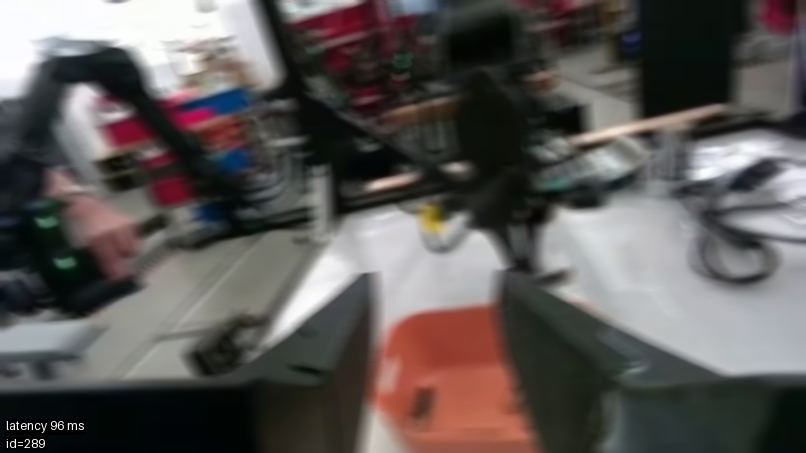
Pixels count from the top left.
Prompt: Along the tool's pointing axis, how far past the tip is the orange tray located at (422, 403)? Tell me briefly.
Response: The orange tray located at (422, 403) is 0.146 meters ahead.

